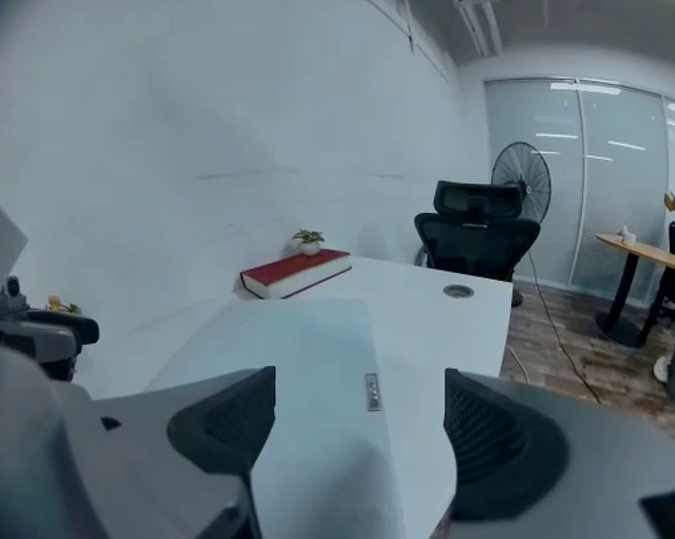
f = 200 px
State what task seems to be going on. The gripper seems to be reaching over a white desk, perhaps to handle the book or the small plant on it.
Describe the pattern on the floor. Wood-grain planks
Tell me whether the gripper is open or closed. Open
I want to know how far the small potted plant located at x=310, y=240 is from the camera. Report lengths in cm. 59.2
